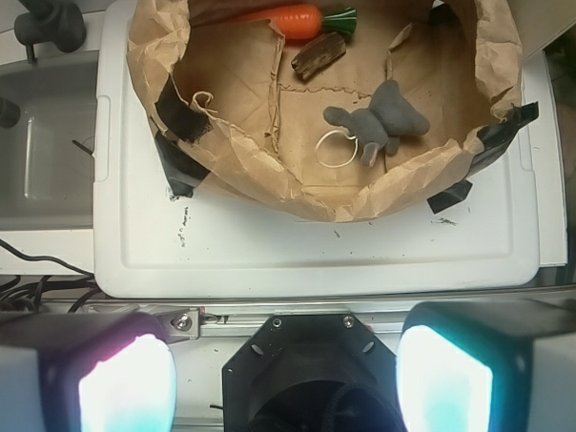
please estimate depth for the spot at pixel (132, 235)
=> 27.8 centimetres
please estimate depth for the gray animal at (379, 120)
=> 25.8 centimetres
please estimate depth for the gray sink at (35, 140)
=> 30.0 centimetres
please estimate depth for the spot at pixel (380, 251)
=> 28.2 centimetres
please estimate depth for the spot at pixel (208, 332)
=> 27.3 centimetres
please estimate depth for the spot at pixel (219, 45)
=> 28.4 centimetres
